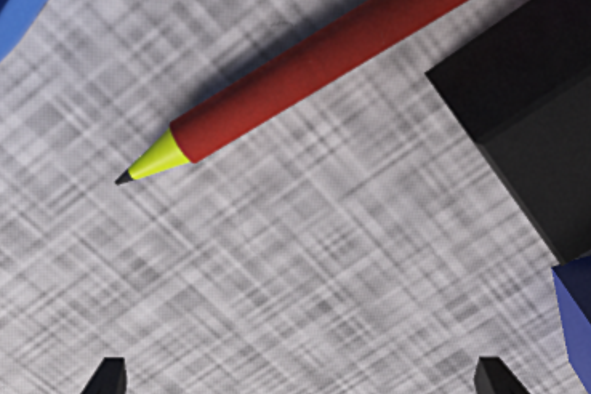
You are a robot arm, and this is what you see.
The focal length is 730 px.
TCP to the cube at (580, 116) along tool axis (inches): 0.7
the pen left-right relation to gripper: right
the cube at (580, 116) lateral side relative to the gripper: right
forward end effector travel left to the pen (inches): 1.7
